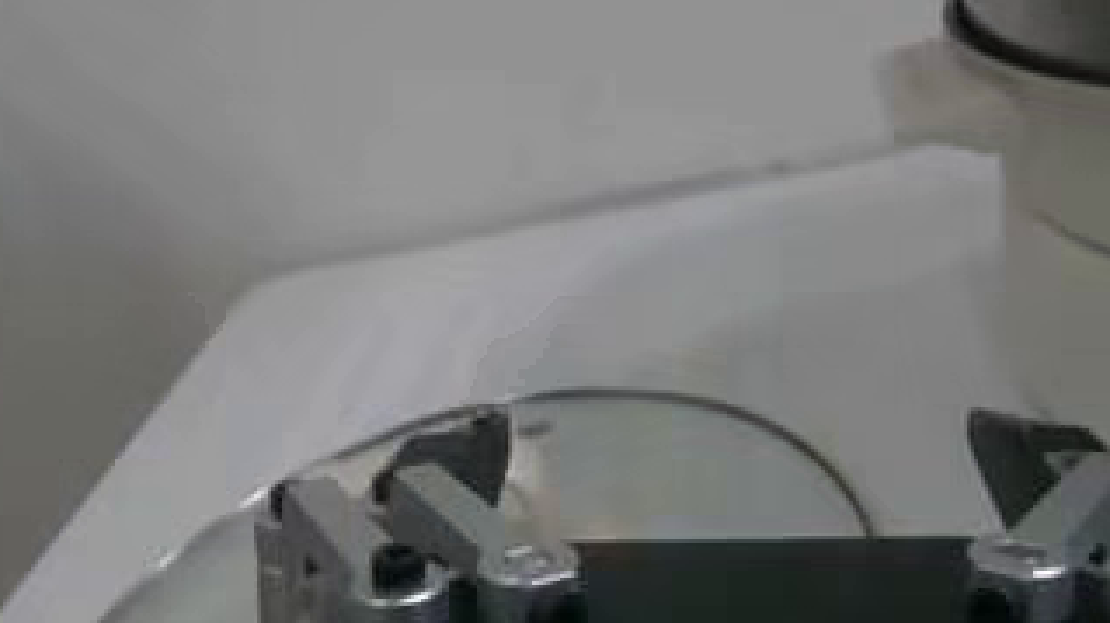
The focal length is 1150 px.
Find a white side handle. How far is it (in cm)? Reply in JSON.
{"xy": [944, 102], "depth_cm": 37.3}
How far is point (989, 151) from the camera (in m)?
0.366
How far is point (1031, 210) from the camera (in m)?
0.366
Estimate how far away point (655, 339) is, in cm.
54.3
